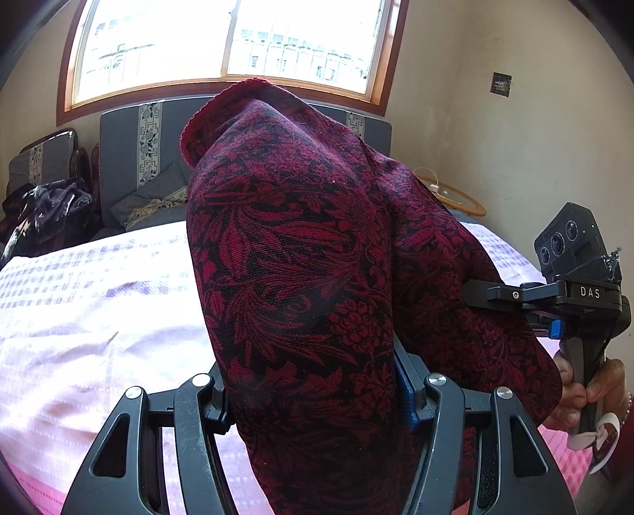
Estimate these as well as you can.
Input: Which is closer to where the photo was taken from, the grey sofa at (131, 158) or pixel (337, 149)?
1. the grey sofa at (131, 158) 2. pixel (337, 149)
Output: 2. pixel (337, 149)
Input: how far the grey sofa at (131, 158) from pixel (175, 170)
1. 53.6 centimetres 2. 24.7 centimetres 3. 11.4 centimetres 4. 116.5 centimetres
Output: 2. 24.7 centimetres
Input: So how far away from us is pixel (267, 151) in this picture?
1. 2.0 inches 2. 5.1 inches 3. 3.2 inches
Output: 3. 3.2 inches
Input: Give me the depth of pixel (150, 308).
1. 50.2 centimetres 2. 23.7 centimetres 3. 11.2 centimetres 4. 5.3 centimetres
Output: 2. 23.7 centimetres
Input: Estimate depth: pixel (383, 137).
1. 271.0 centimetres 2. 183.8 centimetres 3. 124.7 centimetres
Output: 3. 124.7 centimetres
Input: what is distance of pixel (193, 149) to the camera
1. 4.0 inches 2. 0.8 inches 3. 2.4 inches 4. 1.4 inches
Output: 1. 4.0 inches
